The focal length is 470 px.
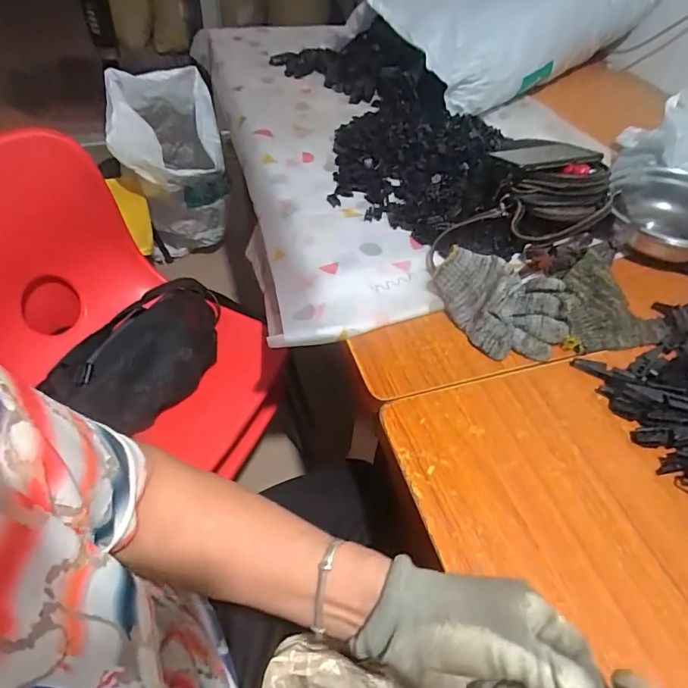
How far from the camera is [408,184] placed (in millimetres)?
763

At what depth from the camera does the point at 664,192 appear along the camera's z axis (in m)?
0.724

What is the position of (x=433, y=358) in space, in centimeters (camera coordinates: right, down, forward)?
(10.2, 1.6, 54.1)

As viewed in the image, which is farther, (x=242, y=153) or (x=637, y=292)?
(x=242, y=153)

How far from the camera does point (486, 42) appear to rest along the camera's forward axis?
908 millimetres

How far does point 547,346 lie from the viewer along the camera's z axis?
0.550 m

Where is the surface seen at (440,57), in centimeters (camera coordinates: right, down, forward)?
(18.3, -54.2, 89.5)

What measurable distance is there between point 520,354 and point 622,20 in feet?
3.449

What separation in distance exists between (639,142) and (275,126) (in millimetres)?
631

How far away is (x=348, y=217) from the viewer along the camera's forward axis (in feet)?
2.323

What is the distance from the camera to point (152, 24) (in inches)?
90.54

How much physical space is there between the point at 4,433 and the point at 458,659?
267mm

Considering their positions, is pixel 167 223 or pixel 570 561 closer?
pixel 570 561

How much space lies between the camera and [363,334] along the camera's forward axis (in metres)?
0.550

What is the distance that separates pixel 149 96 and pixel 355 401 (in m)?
0.877

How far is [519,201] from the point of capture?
662 mm

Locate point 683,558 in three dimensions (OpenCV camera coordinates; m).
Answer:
(0.296, 0.187, 0.414)

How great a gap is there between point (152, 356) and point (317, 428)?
1.235 ft

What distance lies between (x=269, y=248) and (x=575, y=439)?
48.3 centimetres

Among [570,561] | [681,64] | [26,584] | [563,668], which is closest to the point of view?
[26,584]

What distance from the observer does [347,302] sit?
57.6 centimetres

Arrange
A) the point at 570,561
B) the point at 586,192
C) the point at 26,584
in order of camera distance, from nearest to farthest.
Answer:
the point at 26,584
the point at 570,561
the point at 586,192
